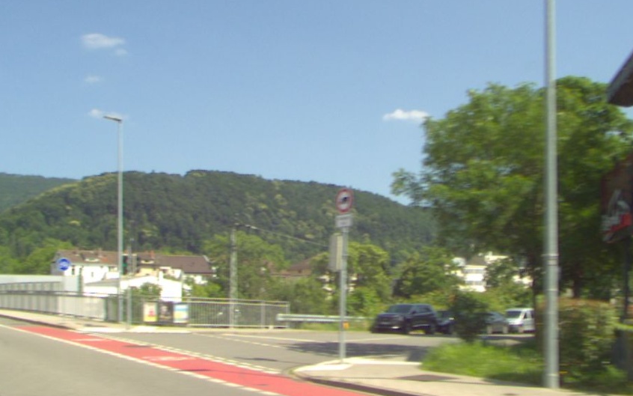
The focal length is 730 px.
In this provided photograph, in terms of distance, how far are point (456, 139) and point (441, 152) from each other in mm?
1368

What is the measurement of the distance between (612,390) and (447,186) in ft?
40.6

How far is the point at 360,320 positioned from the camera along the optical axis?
41.0m

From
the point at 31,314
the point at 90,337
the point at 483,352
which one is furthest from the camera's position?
the point at 31,314

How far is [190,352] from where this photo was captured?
20168mm

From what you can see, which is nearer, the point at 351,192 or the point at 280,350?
the point at 351,192

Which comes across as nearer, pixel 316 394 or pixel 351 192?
pixel 316 394

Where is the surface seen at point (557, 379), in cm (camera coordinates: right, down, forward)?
(405, 296, 1251)

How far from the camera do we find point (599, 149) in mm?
22171

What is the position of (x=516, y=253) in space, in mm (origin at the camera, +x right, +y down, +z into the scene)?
(6368, 1749, 24200)

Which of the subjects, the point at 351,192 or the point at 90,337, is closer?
the point at 351,192

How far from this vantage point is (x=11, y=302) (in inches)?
1956

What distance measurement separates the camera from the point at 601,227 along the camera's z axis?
2343 centimetres

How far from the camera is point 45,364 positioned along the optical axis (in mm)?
15469

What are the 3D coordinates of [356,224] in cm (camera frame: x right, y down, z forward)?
(93, 62, 1784)

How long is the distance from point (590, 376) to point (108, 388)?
8071 mm

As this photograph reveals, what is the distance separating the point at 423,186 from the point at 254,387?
11396 millimetres

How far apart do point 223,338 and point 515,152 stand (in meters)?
12.3

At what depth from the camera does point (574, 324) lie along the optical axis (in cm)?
1275

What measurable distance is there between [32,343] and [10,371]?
7.92m

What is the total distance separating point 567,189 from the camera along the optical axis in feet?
69.1

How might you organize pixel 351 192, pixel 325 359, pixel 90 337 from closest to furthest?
pixel 351 192
pixel 325 359
pixel 90 337

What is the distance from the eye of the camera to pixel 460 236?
71.2 ft
